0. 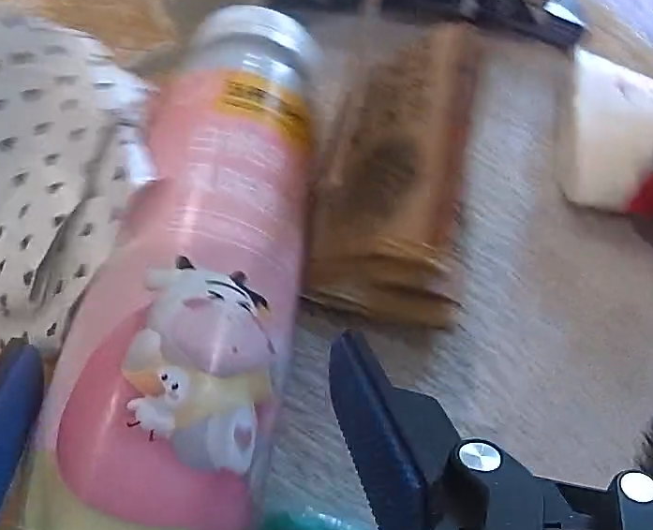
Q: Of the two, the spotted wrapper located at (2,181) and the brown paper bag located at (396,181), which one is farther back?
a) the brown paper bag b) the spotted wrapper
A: a
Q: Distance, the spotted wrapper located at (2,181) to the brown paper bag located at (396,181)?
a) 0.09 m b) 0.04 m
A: a
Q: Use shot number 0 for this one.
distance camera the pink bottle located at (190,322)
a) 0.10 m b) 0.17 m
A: a
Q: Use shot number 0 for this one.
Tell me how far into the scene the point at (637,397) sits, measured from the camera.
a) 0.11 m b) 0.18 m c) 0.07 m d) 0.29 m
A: b
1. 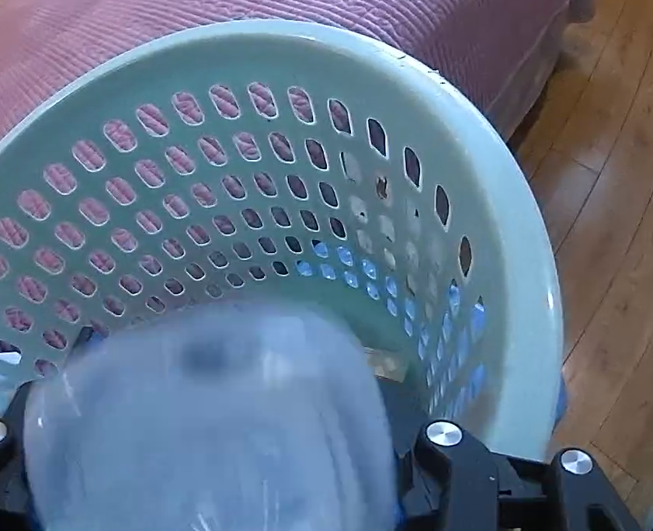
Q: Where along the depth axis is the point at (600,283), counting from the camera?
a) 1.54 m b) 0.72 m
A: b
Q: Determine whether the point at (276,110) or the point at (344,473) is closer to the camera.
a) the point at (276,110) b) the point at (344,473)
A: b
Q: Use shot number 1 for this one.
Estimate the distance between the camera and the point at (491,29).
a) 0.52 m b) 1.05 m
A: a
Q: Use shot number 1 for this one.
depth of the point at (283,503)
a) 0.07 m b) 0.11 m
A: a
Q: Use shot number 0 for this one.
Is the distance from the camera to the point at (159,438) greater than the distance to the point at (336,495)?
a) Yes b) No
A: b
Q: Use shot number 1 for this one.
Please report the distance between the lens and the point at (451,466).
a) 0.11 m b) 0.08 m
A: b
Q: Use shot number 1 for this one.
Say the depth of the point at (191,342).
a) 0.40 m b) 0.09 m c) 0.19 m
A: b
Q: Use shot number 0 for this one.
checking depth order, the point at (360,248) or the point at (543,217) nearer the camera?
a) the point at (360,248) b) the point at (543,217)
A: a
